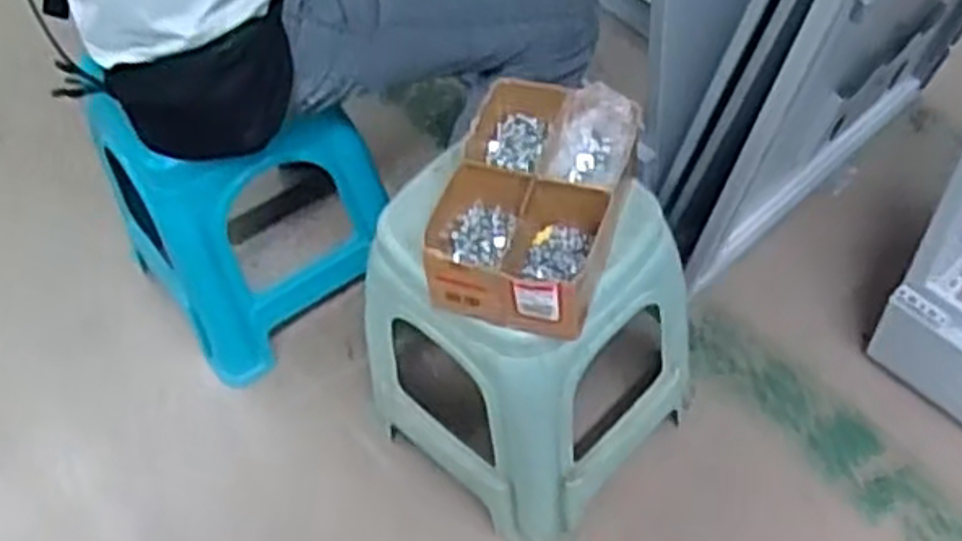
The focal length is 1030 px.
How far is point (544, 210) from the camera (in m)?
1.137
